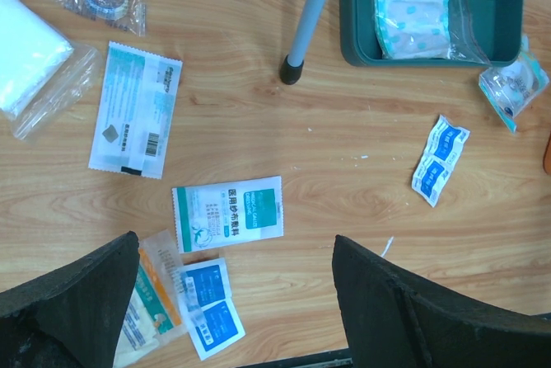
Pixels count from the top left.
Suppose a robot must pull the dark green compartment tray at pixel x=493, y=37, not push it, so it ends up further off-centre in the image. Which side of the dark green compartment tray at pixel x=493, y=37 should the gripper hold, left or right?
right
If the picture stays fixed, which way must the frame move to put the dark green compartment tray at pixel x=493, y=37 in the centre, left or right?
right
